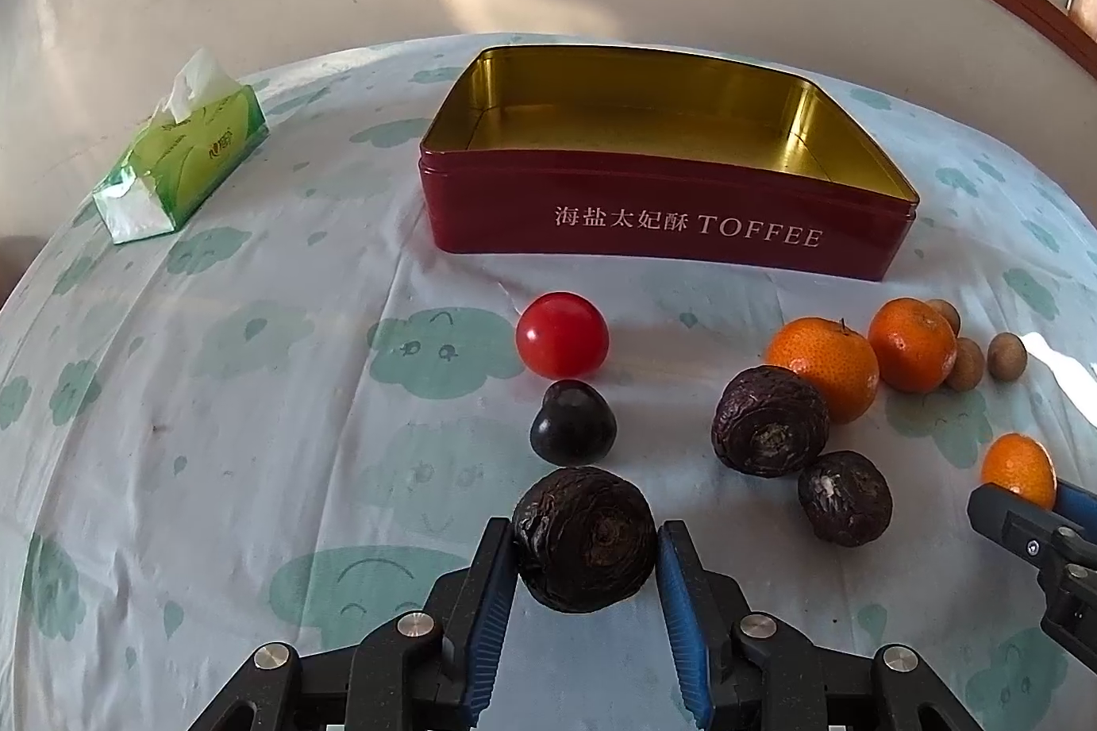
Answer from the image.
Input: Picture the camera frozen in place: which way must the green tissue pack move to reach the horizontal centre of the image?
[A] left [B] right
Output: B
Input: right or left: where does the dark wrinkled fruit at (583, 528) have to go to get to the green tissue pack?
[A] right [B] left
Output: B
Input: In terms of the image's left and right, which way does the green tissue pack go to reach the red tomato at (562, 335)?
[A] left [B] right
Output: B
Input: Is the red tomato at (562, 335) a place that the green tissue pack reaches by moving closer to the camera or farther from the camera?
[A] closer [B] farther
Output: A
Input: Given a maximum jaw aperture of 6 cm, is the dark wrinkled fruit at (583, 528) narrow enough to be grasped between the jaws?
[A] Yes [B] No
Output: A
